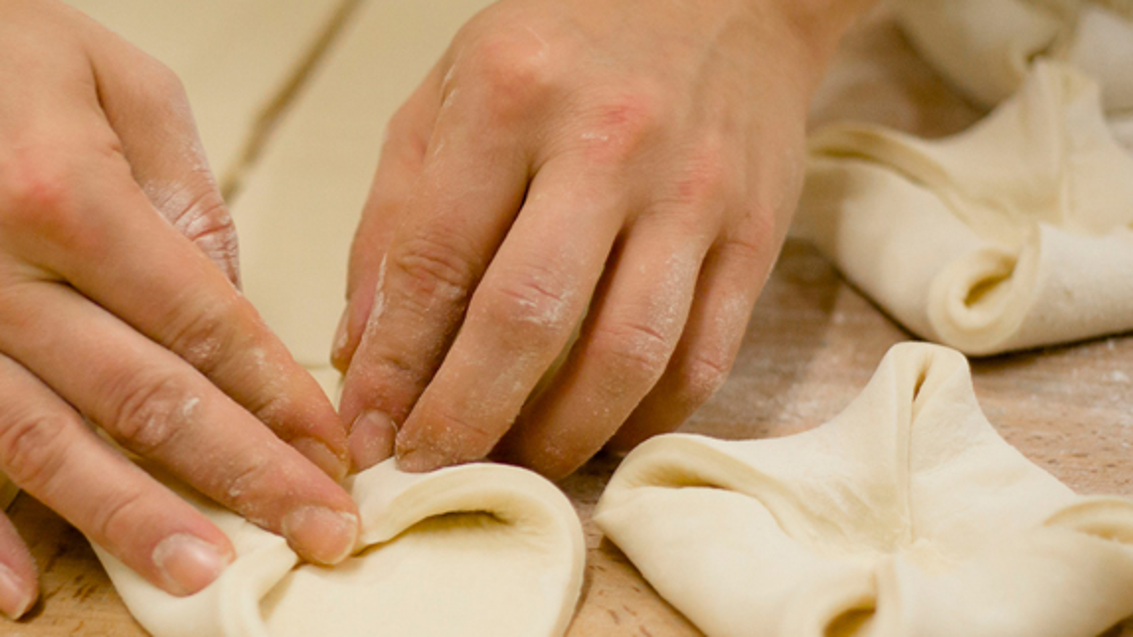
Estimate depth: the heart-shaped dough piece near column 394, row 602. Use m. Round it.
0.45 meters

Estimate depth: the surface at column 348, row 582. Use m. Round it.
0.46 meters

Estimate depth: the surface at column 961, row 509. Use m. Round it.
0.46 meters

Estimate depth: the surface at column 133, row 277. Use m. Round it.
0.45 meters

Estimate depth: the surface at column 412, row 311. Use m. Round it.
0.47 meters

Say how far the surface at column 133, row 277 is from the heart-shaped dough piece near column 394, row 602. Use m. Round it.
0.10 meters

